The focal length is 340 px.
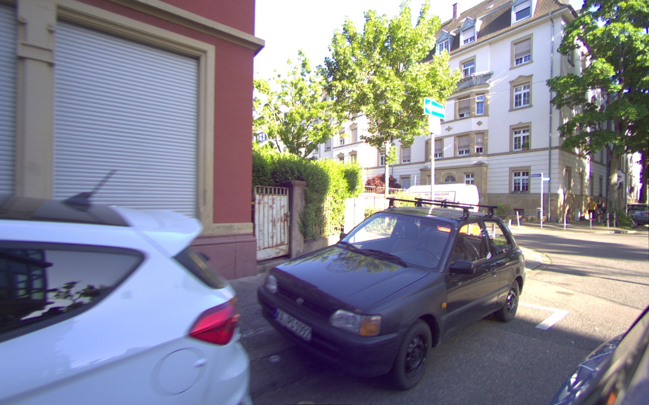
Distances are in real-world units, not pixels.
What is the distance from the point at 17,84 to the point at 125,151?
1.32m

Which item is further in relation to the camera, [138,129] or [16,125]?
[138,129]

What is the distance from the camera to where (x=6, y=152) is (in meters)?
3.97

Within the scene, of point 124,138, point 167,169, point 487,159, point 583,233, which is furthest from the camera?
point 487,159

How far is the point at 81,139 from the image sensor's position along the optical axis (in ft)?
14.6

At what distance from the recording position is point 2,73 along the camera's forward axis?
394 centimetres

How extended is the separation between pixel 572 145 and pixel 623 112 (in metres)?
3.16

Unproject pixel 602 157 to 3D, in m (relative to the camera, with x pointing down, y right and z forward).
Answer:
(-3.71, 26.20, 31.17)

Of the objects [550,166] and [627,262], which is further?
[550,166]

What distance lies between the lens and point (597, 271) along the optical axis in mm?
7368

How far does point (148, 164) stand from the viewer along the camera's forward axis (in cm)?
497

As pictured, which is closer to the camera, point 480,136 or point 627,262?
point 627,262

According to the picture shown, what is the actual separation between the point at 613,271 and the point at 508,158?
21097 millimetres

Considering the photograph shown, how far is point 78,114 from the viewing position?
443cm

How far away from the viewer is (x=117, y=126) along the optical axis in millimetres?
4703

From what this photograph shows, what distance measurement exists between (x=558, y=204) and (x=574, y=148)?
15.8ft

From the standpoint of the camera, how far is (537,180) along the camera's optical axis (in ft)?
79.6

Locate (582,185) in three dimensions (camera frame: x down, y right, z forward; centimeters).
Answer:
(-104, 2139, 2740)

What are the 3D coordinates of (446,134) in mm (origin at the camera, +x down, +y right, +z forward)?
(-5586, 11350, 30093)

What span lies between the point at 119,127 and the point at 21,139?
108 centimetres

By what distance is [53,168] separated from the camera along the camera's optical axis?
13.7 ft

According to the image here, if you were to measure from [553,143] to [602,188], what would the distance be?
1308 centimetres

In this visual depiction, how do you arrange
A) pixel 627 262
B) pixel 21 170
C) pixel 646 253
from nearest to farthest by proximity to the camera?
pixel 21 170, pixel 627 262, pixel 646 253
